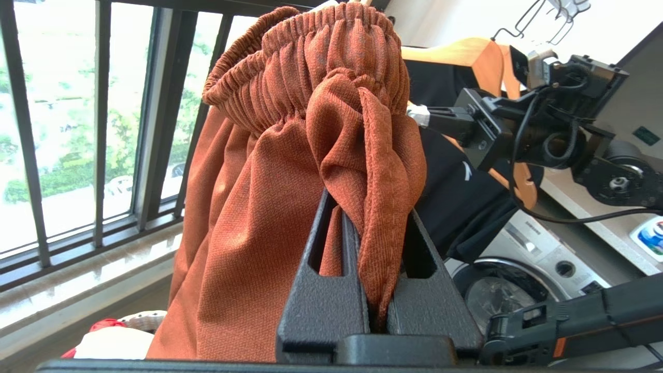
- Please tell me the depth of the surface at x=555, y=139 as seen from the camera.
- 13.0in
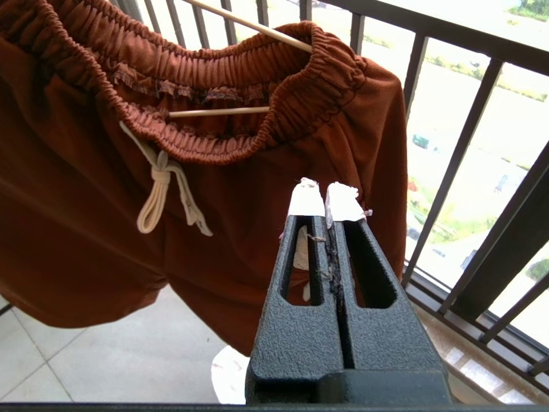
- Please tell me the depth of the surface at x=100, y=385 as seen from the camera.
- 44.8in
